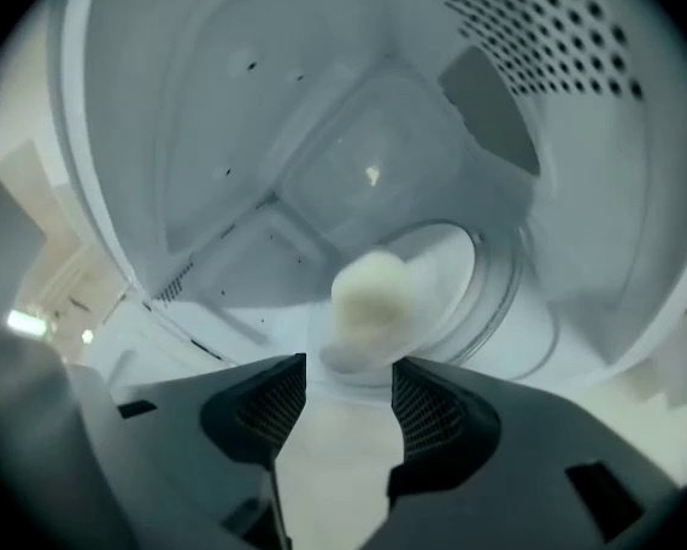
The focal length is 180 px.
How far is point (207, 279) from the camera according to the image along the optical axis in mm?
192

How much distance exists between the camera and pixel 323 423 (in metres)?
0.184

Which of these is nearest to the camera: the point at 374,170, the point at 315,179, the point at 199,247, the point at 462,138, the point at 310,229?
the point at 462,138

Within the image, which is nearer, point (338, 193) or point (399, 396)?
point (399, 396)

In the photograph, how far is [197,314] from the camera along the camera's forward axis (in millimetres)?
170

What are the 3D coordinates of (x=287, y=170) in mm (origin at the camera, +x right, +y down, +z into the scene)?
(-96, -175, 274)

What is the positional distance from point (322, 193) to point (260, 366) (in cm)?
28.5

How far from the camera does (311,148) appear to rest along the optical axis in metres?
0.242

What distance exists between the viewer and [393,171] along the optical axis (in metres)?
0.227

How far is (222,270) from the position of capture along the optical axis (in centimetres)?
21.3

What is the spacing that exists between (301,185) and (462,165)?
9.94 inches

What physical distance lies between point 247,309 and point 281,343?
62mm

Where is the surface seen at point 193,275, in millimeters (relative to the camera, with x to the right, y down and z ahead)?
(-176, 3, 181)

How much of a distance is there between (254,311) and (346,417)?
0.556 ft

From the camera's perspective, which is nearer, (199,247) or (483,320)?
(483,320)

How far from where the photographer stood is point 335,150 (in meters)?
0.238

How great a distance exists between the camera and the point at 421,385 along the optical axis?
2.64 inches

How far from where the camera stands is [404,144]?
0.196 m

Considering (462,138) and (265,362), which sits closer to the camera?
(265,362)

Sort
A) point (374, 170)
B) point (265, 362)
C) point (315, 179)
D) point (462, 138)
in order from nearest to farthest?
point (265, 362) < point (462, 138) < point (374, 170) < point (315, 179)

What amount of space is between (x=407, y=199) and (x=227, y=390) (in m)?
0.273

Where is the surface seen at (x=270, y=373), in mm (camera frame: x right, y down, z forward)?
(-31, 41, 69)

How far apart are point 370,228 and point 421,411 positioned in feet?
0.867
